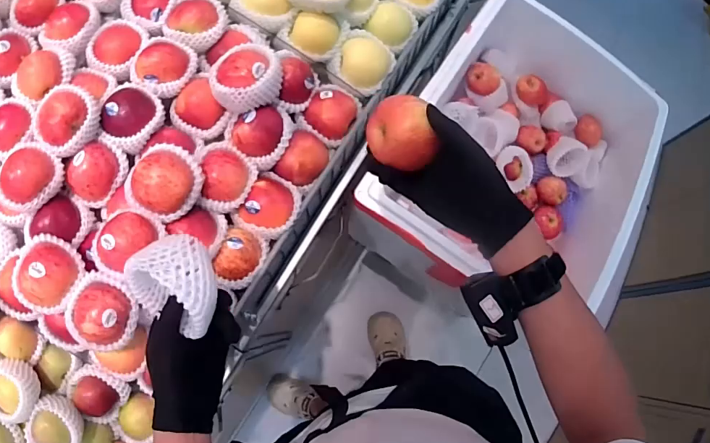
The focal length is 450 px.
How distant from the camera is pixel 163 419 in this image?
1.151ft

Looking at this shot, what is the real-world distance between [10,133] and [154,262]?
0.369 metres

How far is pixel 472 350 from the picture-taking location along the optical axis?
1.460 meters

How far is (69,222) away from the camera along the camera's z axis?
49.2 centimetres

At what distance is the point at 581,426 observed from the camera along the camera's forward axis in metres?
0.363

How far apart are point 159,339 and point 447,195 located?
0.303 metres

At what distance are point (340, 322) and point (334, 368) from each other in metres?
0.162

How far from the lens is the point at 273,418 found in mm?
1346

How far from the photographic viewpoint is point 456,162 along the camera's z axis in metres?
0.425

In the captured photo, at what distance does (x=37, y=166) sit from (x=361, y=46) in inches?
18.70

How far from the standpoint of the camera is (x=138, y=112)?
1.701 ft

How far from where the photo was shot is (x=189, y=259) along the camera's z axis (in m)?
0.341

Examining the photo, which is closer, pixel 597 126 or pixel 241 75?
pixel 241 75

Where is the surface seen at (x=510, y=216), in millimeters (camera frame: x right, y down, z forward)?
(147, -7, 407)

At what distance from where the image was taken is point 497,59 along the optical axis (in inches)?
39.07

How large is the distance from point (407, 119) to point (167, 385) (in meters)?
0.322

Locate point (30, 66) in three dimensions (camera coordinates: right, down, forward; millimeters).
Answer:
(-432, -230, 470)

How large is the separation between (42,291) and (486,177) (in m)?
0.494

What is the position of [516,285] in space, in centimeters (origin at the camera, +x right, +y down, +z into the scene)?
(15.5, 5.8, 40.4)
